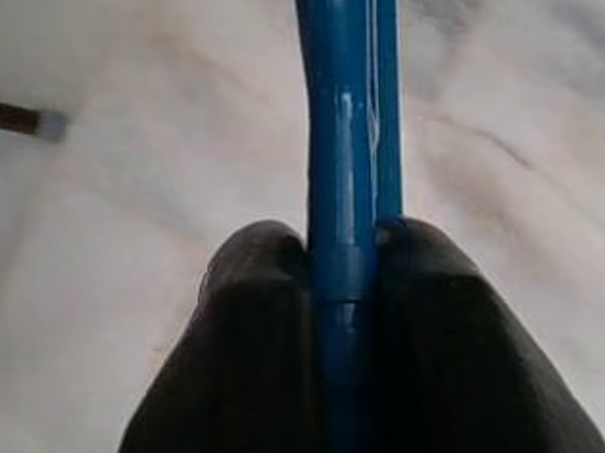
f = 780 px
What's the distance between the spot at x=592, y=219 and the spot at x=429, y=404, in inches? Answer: About 27.6 in, straight-line.
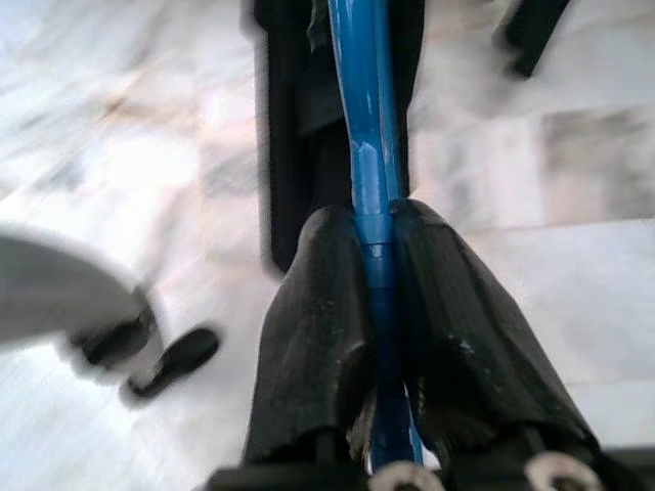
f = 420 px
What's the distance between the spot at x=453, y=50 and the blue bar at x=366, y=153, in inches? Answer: About 39.6 in, straight-line.
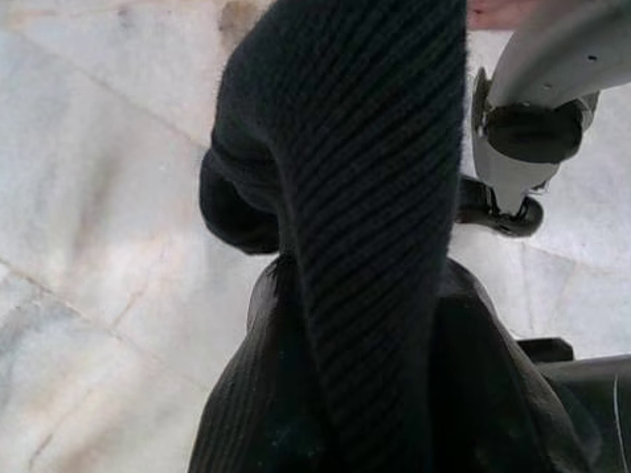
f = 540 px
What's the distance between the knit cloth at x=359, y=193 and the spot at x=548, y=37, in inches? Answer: About 15.0 in, straight-line.
